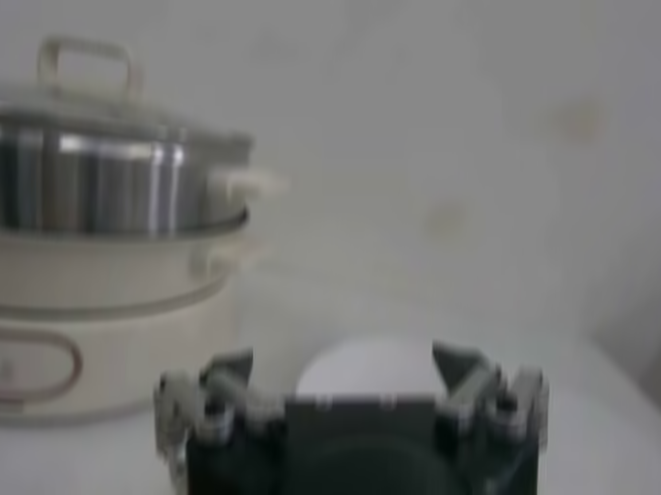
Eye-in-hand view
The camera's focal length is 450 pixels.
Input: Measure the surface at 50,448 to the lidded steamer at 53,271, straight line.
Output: 5.1 in.
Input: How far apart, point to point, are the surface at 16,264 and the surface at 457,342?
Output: 19.7 in.
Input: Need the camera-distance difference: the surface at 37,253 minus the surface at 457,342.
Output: -12.5 in.
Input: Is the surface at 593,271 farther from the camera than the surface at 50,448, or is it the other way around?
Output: The surface at 593,271.
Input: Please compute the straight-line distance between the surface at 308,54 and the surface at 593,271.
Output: 21.7 in.
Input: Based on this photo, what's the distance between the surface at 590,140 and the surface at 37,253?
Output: 27.2 in.
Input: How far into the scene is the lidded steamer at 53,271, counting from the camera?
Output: 11.2 in.
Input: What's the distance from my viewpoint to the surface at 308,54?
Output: 27.3 in.
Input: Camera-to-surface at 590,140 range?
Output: 25.4 in.
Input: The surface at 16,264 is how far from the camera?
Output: 10.9 in.
